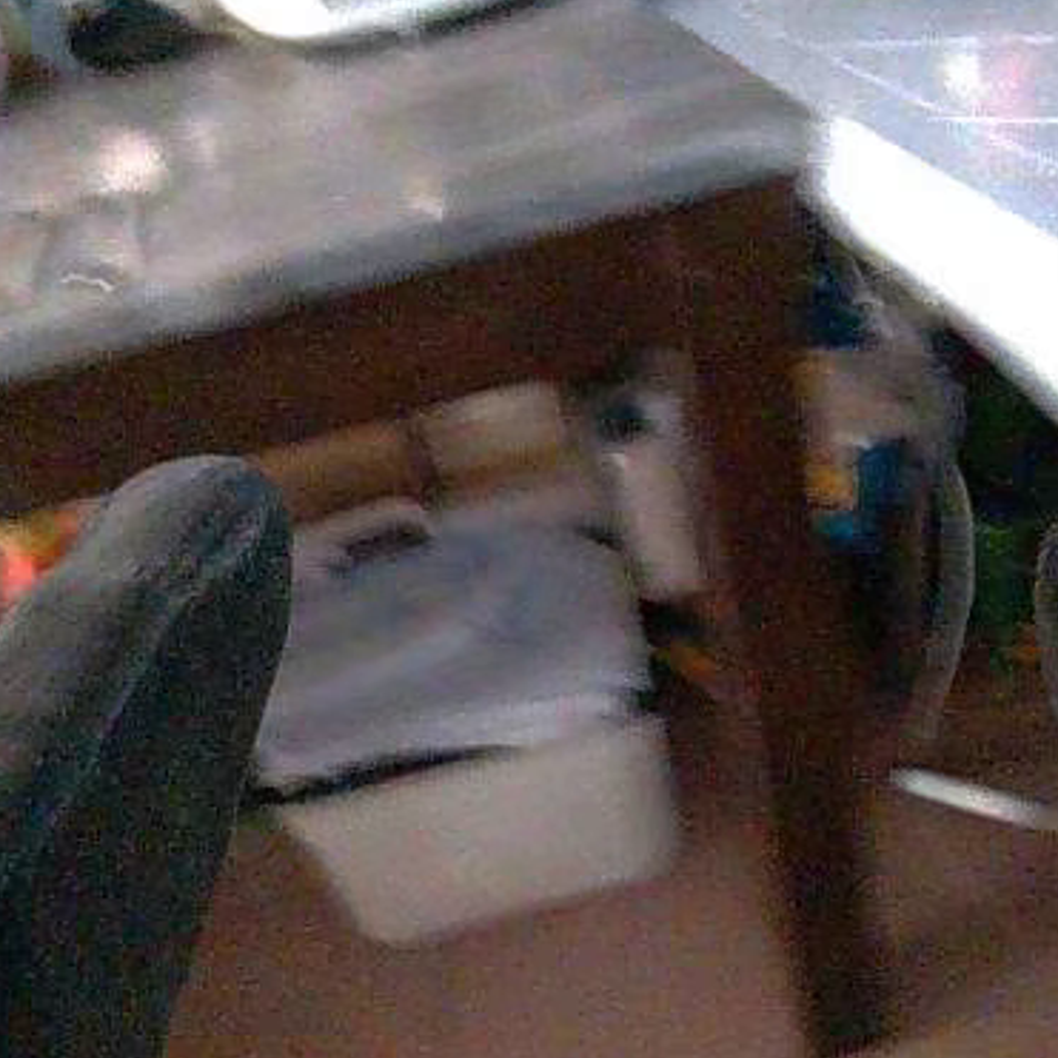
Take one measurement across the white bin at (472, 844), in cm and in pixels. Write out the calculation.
Real span ≈ 31.3 cm
Edge pixels: (326, 881), (675, 794)
Apparent span = √((675 - 326)² + (881 - 794)²) = 360 px
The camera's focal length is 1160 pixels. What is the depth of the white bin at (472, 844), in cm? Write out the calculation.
Distance = focal length · real span / apparent span = 1160 · 31.3 / 360 = 100.9 cm
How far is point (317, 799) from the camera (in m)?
0.939
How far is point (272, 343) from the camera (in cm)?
48.5
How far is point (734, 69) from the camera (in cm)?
57.7
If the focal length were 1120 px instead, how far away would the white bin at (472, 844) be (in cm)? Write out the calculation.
Distance = focal length · real span / apparent span = 1120 · 31.3 / 360 = 97.4 cm
